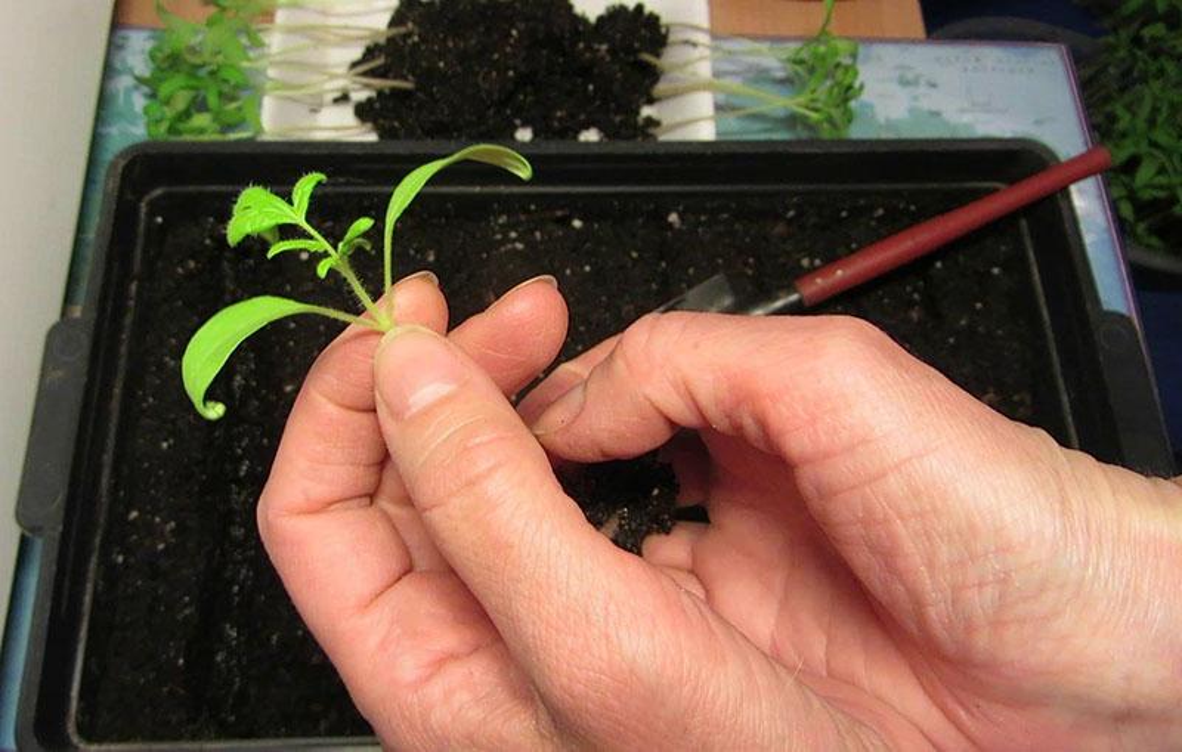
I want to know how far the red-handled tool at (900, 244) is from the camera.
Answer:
Around 16.2 in.
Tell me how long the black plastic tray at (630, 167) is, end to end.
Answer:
Somewhere around 12.6 in.
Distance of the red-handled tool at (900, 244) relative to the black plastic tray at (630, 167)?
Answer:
About 3.5 in.
